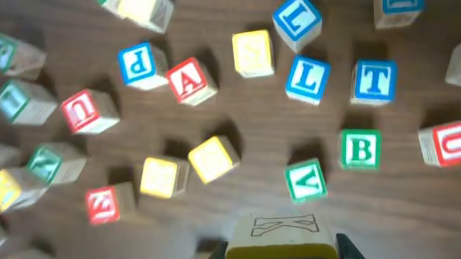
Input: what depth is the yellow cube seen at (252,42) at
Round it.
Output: approx. 24 cm
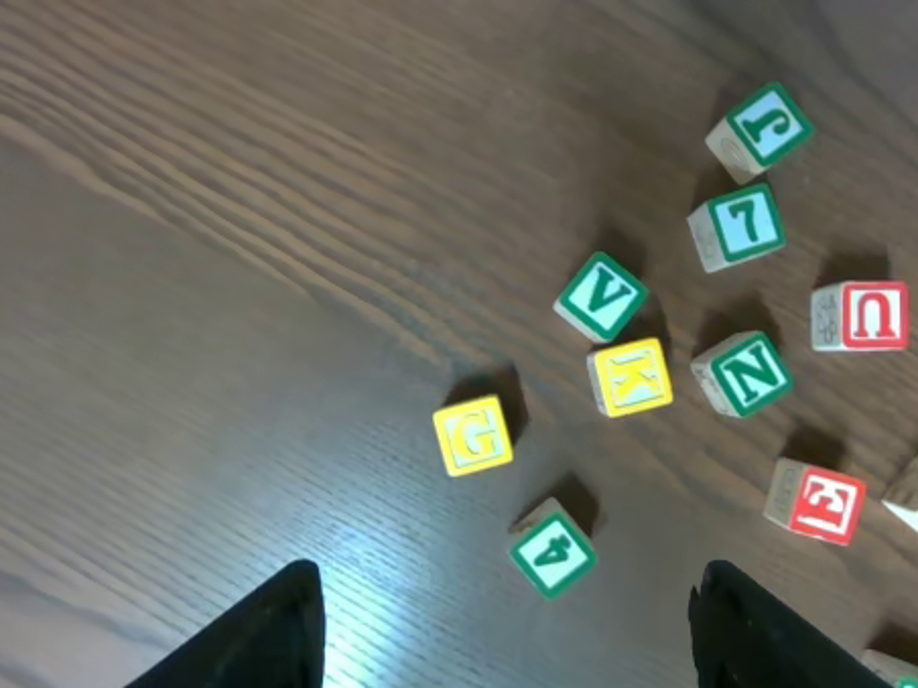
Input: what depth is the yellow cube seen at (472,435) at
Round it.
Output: approx. 29 cm
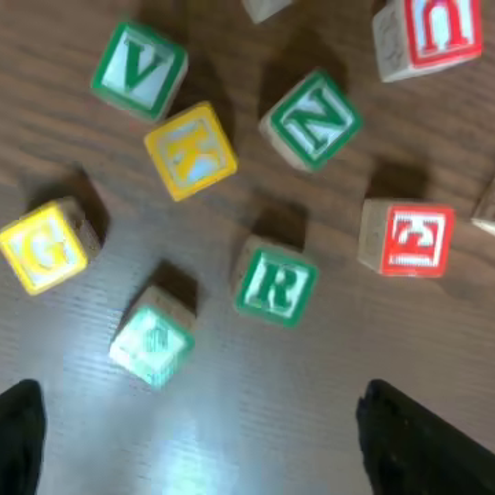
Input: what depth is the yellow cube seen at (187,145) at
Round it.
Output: approx. 18 cm
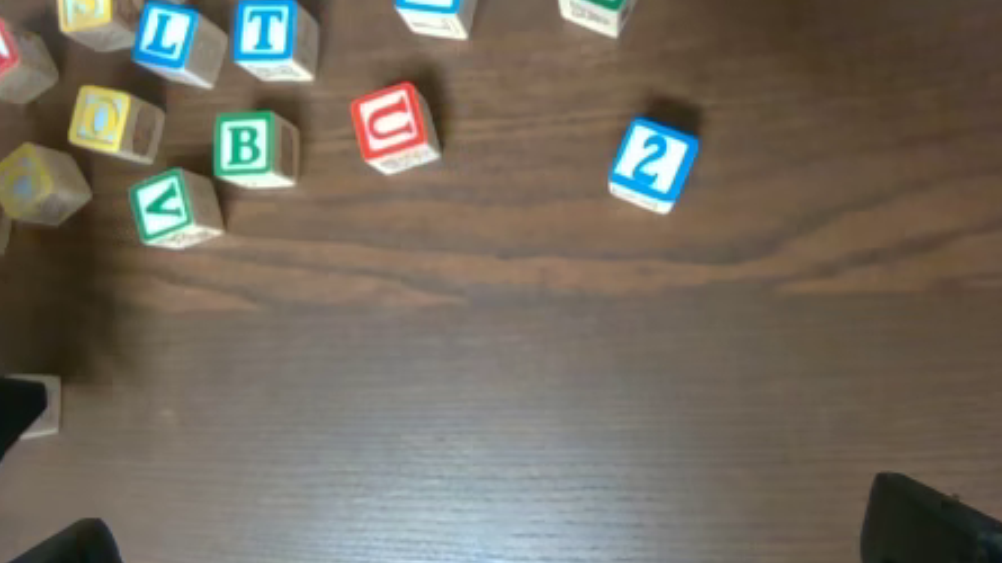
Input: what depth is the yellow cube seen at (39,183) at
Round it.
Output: approx. 37 cm
